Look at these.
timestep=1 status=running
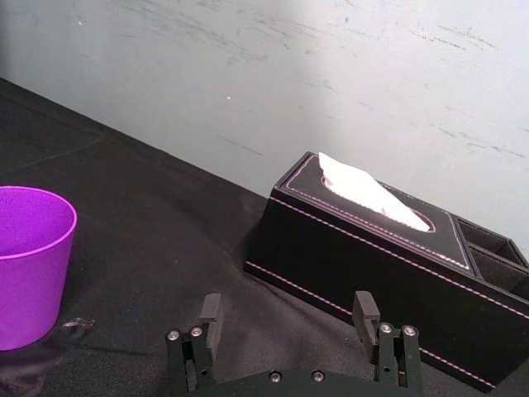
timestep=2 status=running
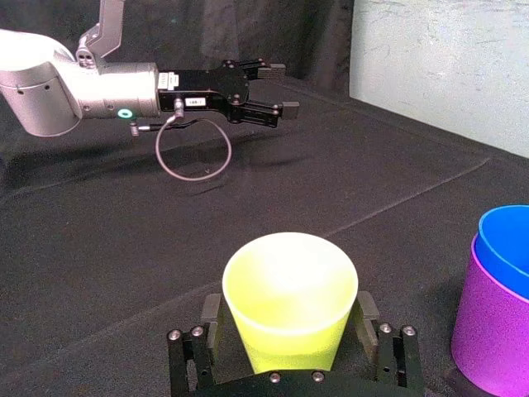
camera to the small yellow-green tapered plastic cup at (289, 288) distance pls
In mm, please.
193

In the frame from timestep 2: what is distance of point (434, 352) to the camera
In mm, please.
205

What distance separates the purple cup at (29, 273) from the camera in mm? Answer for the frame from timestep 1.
163

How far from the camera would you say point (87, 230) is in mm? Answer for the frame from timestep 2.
330

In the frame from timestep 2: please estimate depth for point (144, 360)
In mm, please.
210

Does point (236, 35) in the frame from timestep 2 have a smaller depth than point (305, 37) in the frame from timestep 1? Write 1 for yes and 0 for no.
0

